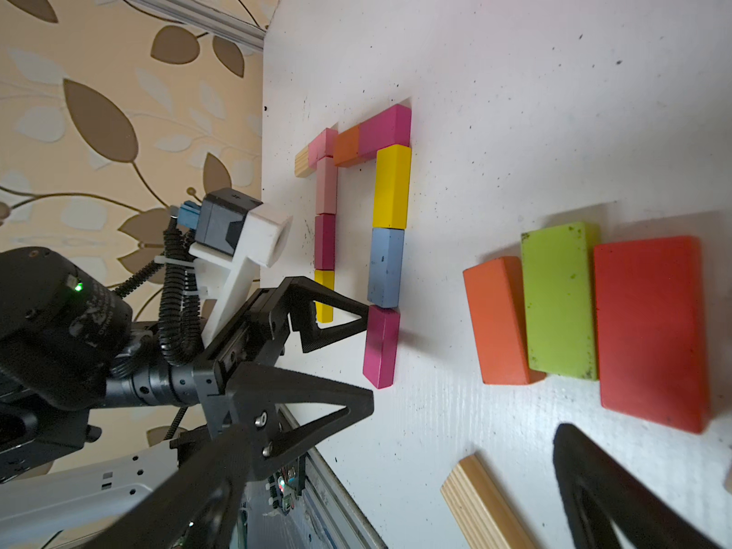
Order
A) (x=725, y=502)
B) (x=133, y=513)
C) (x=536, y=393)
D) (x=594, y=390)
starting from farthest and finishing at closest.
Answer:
(x=536, y=393) → (x=594, y=390) → (x=725, y=502) → (x=133, y=513)

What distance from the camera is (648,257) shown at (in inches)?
3.84

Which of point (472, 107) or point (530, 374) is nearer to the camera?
point (530, 374)

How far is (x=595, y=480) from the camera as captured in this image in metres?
0.073

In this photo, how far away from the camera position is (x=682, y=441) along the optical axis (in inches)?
3.98

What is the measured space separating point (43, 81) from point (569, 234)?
89.3 cm

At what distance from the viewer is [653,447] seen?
10.9 cm

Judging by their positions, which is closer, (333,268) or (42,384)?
(42,384)

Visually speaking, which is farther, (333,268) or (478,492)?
(333,268)

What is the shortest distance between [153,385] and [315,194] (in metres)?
0.254

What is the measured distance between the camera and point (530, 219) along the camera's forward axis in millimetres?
149

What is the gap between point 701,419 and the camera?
3.48 inches

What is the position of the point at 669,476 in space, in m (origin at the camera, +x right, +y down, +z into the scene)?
(0.114, 0.071, 0.104)

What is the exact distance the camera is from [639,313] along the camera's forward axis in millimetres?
99

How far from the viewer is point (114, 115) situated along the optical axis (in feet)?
2.195

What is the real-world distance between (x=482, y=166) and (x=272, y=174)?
19.57 inches

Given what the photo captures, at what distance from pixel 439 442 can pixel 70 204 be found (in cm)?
78.7

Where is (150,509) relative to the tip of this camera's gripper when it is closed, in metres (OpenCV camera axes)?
(-0.055, -0.004, -0.026)

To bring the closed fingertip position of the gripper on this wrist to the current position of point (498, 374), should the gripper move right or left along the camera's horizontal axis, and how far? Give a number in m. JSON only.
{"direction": "right", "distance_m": 0.058}

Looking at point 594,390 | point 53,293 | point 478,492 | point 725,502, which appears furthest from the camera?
point 53,293

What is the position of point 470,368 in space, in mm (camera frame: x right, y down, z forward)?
(65, 53, 184)

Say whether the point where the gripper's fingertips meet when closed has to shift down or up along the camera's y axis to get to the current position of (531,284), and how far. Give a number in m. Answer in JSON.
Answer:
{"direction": "up", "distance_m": 0.045}

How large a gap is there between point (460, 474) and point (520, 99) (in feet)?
0.655

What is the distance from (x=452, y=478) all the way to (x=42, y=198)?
821mm

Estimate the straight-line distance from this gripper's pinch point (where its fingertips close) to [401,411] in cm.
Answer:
16.0

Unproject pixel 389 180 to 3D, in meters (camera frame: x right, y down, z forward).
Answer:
(0.020, -0.068, 0.236)

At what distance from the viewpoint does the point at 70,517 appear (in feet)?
1.276
